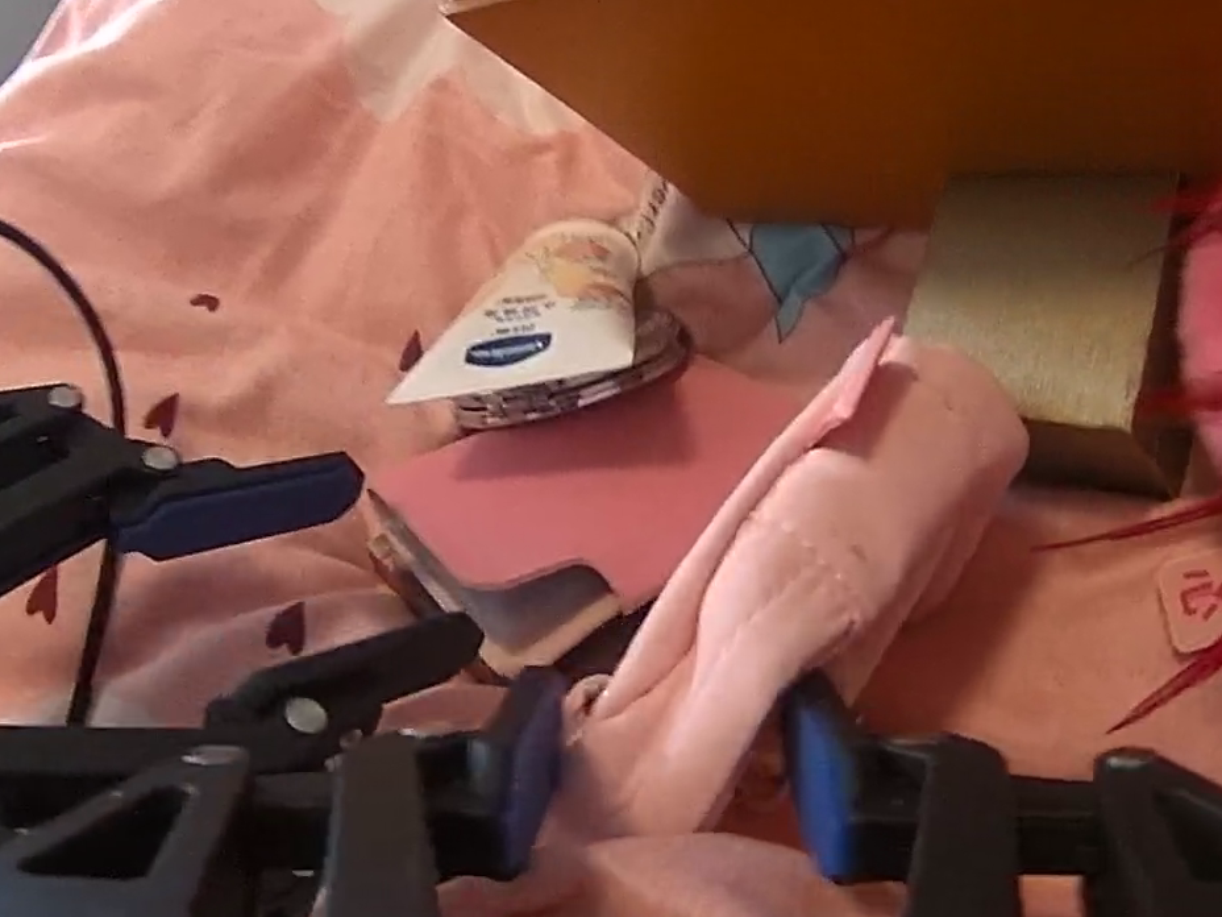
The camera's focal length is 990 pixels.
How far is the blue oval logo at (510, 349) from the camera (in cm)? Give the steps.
Real size ≈ 2.2 cm
Endpoints: (465, 361), (551, 339)
Size in the image = √((551 - 465)² + (361 - 339)²) = 89 px
Distance from the camera = focal length · real size / size in the image = 990 · 2.2 / 89 = 24.5 cm
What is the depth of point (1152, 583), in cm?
18.8
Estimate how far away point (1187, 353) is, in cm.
16.9
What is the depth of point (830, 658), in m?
0.14
